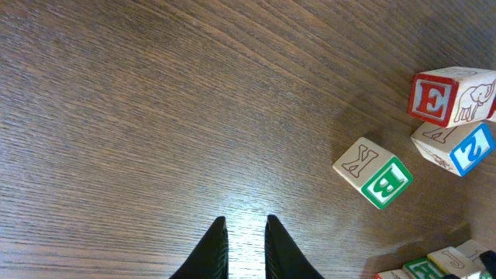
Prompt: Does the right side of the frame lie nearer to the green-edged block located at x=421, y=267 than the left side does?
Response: Yes.

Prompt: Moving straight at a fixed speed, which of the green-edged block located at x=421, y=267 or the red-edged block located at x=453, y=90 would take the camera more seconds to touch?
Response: The green-edged block.

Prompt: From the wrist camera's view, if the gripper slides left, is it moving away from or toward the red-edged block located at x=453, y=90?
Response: Away from.

